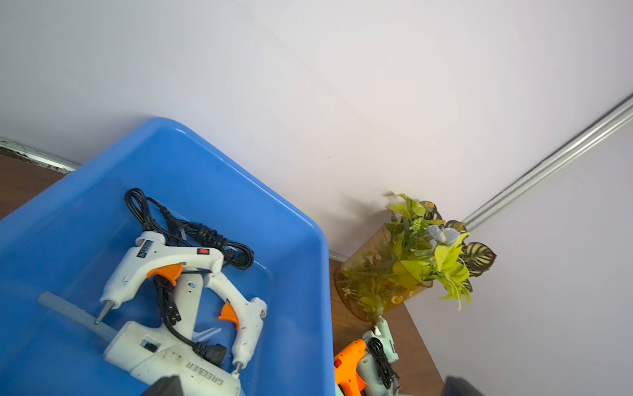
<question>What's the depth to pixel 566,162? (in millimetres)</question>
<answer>706 millimetres</answer>
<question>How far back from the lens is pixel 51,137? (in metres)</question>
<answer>0.36 metres</answer>
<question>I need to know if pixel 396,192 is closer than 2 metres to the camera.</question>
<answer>yes</answer>
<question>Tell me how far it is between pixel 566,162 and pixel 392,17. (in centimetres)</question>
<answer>61 centimetres</answer>
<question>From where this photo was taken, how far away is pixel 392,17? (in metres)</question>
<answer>0.40 metres</answer>
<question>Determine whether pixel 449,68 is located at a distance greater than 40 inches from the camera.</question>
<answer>no</answer>
